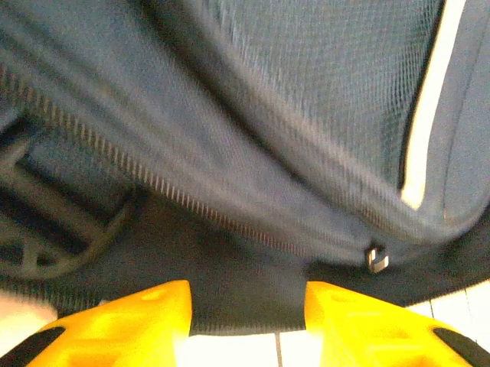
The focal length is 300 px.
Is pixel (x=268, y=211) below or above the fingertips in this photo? In the photo, pixel (x=268, y=211) is above the fingertips.
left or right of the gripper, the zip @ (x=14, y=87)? Easy: left.
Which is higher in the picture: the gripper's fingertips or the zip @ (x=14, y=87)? The zip @ (x=14, y=87) is higher in the picture.
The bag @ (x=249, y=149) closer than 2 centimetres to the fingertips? no
